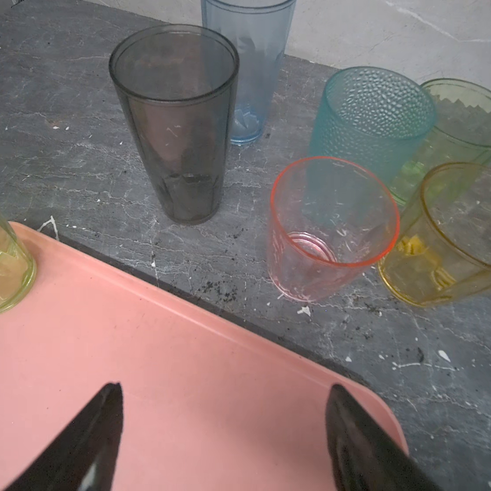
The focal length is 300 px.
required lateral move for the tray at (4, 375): left
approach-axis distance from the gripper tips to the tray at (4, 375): 9 cm
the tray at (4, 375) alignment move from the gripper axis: left 16 cm; down 10 cm
